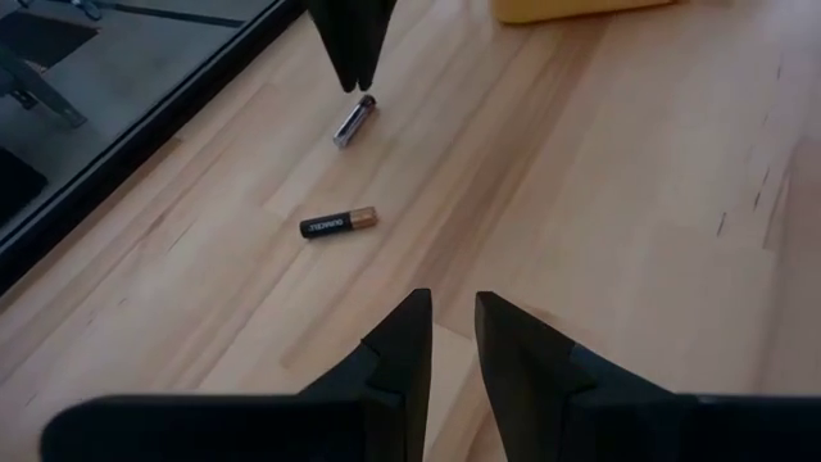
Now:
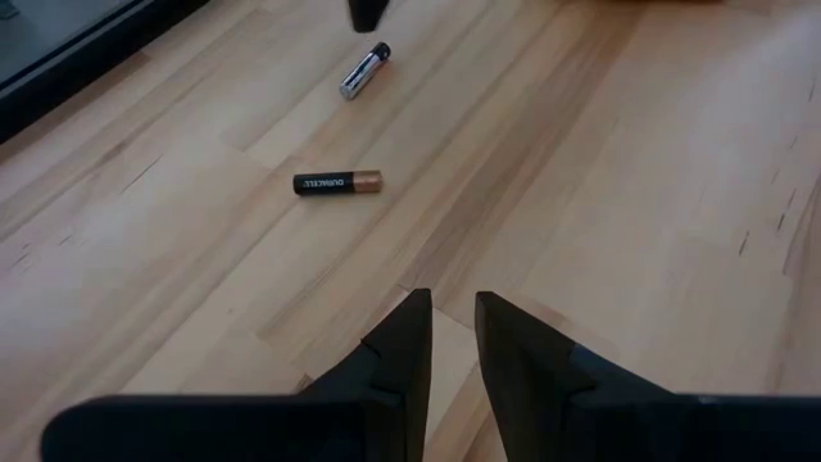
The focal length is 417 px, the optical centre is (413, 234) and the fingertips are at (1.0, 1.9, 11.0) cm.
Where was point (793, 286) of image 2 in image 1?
[774, 260]
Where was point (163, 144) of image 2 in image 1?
[195, 210]
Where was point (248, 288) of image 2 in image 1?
[270, 323]
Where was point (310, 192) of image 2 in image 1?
[316, 234]
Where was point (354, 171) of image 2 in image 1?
[351, 211]
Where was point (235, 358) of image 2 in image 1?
[263, 386]
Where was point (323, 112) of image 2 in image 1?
[323, 162]
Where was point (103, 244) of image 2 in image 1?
[152, 300]
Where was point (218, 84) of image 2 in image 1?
[237, 152]
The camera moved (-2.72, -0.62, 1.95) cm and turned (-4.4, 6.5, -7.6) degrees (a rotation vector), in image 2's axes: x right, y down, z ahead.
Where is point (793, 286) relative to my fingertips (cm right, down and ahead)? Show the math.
In image 1: (774, 260)
Lens distortion: small
With the camera's turn undone = (774, 260) rotated by (4.4, -6.5, 7.6) degrees = (693, 268)
Parallax in x = 693 - 793 = -100 px
Pixels from centre = 693 - 413 = 280 px
Depth = (focal length * move right - pixels from centre * move ahead) / parallax = (417 * (-2.72) - 280 * 1.95) / (-100) = (-1134.24 - 546) / (-100) = -1680.24 / (-100) = 16.8 cm
Right of the camera: about 15.5 cm
Down from the camera: about 2.1 cm
From the fingertips = (right, down, depth) - fingertips = (15.5, 2.1, 16.8) - (1.0, 1.9, 11.0) = (14.5, 0.2, 5.8) cm
If I closed now, would that point be between the fingertips? no
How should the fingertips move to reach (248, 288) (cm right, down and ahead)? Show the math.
In image 1: (270, 323)
Lens distortion: small
With the camera's turn undone = (270, 323) rotated by (4.4, -6.5, 7.6) degrees = (208, 270)
Parallax in x = 208 - 248 = -40 px
Pixels from centre = 208 - 413 = -205 px
Depth = (focal length * move right - pixels from centre * move ahead) / parallax = (417 * (-2.72) - (-205) * 1.95) / (-40) = (-1134.24 - (-399.75)) / (-40) = -734.49 / (-40) = 18.4 cm
Right of the camera = (x - centre x) * depth / focal length = (248 - 413) * 18.4 / 417 = -7.3 cm
Down from the camera = (y - centre y) * depth / focal length = (288 - 234) * 18.4 / 417 = 2.4 cm
From the fingertips = (right, down, depth) - fingertips = (-7.3, 2.4, 18.4) - (1.0, 1.9, 11.0) = (-8.3, 0.5, 7.4) cm
If I closed now, would that point be between the fingertips? no
